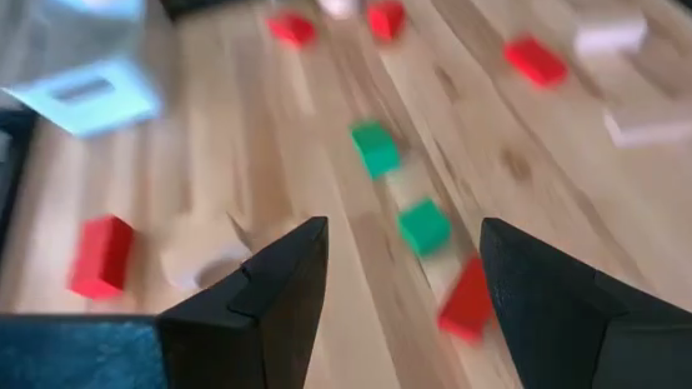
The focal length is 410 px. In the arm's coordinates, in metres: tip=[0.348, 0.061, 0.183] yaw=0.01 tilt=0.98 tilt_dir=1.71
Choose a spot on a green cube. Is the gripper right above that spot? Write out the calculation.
Green cube: pixel (424, 222)
Where the gripper would land: (445, 367)
Offset right in the image ≈ -0.005 m
Offset up in the image ≈ 0.095 m
Image right, in the arm's axes = (cos(yaw), sin(yaw)) = (cos(0.01), sin(0.01)) = (1.000, 0.010)
Image up, in the arm's axes = (-sin(yaw), cos(yaw)) = (-0.010, 1.000)
Move = offset right * image right + offset up * image up = -0.005 * (1.000, 0.010) + 0.095 * (-0.010, 1.000) = (-0.006, 0.095) m
Goal = tip + move = (0.348, 0.061) + (-0.006, 0.095) = (0.342, 0.156) m
Distance to move = sqrt((-0.006)^2 + 0.095^2) = 0.095 m
Lined up (within 0.02 m)? 0.095 >= 0.02, so no
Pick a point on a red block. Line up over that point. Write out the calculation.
Red block: pixel (106, 233)
Where the gripper would land: (445, 367)
Offset right in the image ≈ -0.274 m
Offset up in the image ≈ 0.104 m
Image right, in the arm's axes = (cos(yaw), sin(yaw)) = (cos(0.01), sin(0.01)) = (1.000, 0.010)
Image up, in the arm's axes = (-sin(yaw), cos(yaw)) = (-0.010, 1.000)
Move = offset right * image right + offset up * image up = -0.274 * (1.000, 0.010) + 0.104 * (-0.010, 1.000) = (-0.275, 0.101) m
Goal = tip + move = (0.348, 0.061) + (-0.275, 0.101) = (0.073, 0.162) m
Distance to move = sqrt((-0.275)^2 + 0.101^2) = 0.293 m
Lined up before moving (within 0.02 m)? 0.293 >= 0.02, so no
